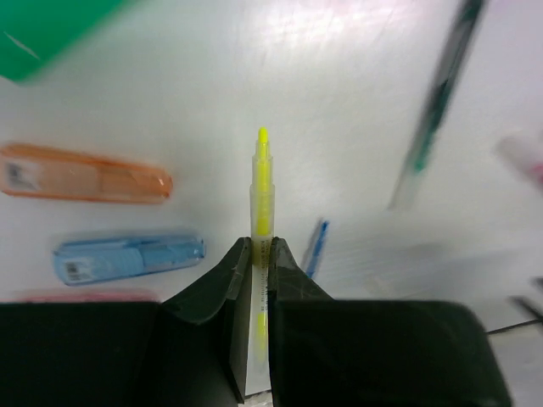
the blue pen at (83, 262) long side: 8.3 centimeters
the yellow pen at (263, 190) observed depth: 12.7 centimeters
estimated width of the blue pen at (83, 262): 2.4 centimeters
